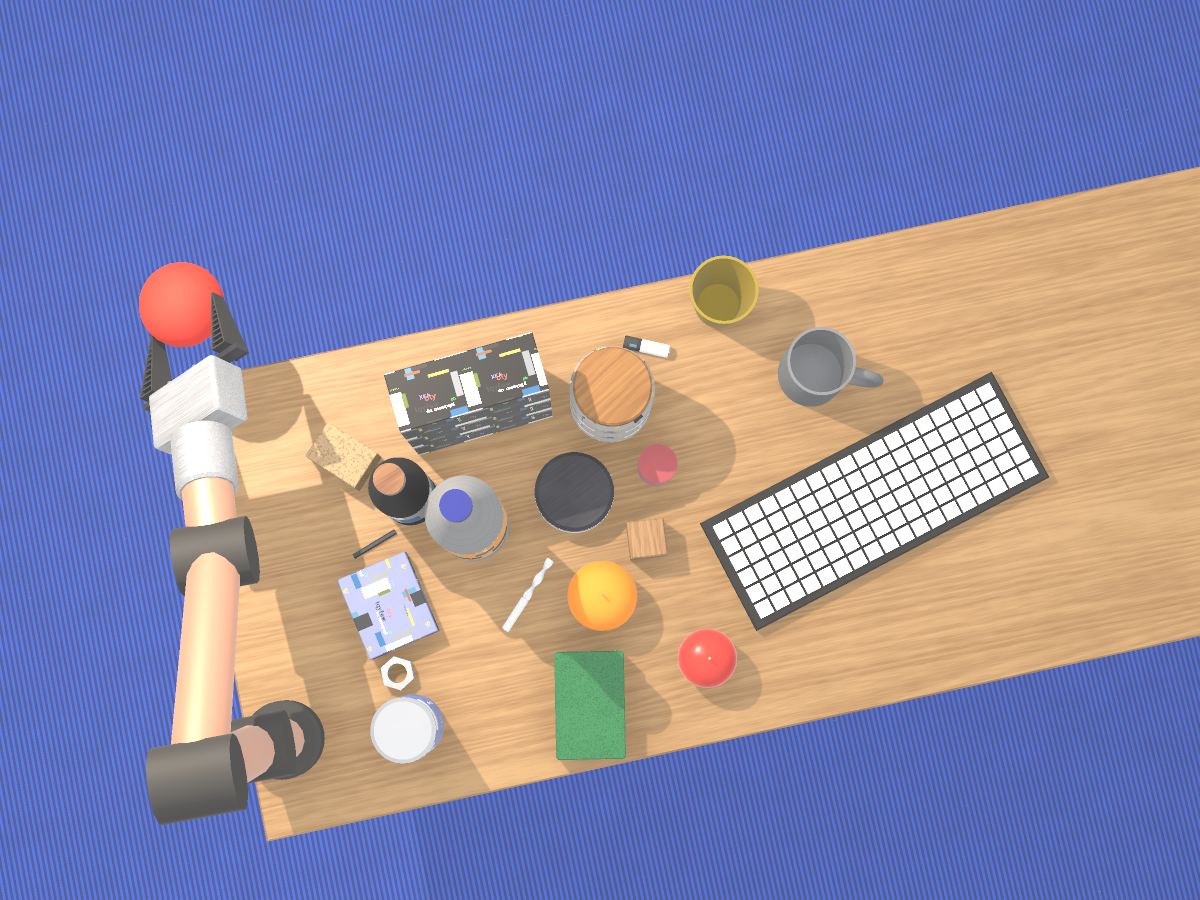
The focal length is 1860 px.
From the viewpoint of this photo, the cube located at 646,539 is one hundred ninety-seven centimetres away.
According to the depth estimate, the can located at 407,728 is one hundred eighty-six centimetres from the camera.
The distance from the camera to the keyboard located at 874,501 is two hundred centimetres.
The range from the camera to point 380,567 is one hundred ninety-seven centimetres.
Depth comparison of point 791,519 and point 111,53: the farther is point 111,53.
